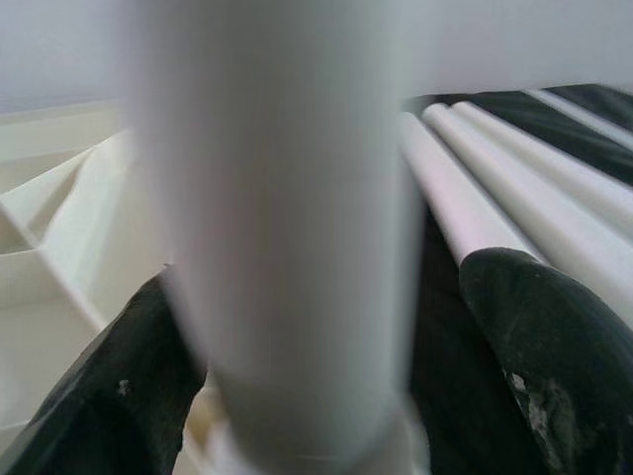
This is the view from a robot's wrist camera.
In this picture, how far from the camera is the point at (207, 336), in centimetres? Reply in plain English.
That's 6.7 centimetres.
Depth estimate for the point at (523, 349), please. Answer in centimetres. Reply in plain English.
7.2 centimetres or so.
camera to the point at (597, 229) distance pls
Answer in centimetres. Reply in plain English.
Depth: 23.7 centimetres.
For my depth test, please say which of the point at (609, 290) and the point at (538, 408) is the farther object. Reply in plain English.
the point at (609, 290)
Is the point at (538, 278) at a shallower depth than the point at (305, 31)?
no
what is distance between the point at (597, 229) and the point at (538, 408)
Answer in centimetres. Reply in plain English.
Straight line: 21.6 centimetres.
